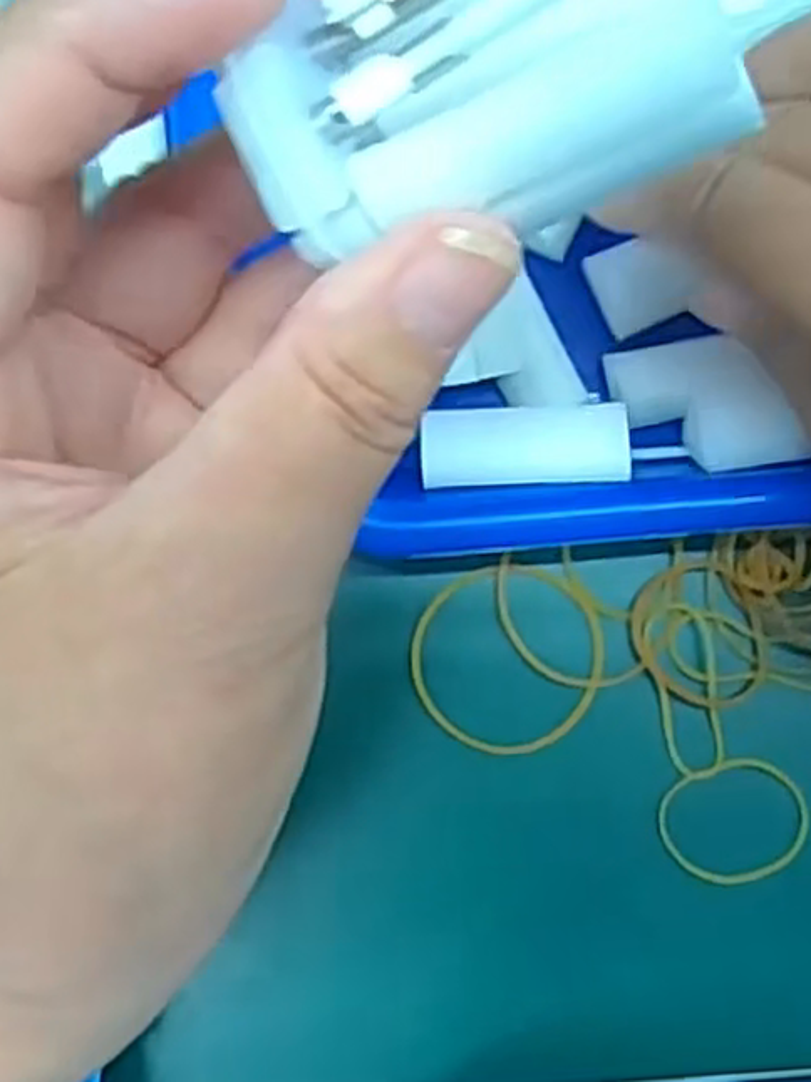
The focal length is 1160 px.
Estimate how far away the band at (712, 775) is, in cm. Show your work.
Opposite edges: (656, 822), (810, 822)
Real size ≈ 3.6 cm
Size in the image = 810 − 656 = 154 px
Distance from the camera = focal length × real size ÷ size in the image = 1160 × 3.6 ÷ 154 = 27.1 cm
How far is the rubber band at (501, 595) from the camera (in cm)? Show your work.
Opposite edges: (408, 659), (605, 659)
Real size ≈ 4.5 cm
Size in the image = 605 − 408 = 197 px
Distance from the camera = focal length × real size ÷ size in the image = 1160 × 4.5 ÷ 197 = 26.5 cm
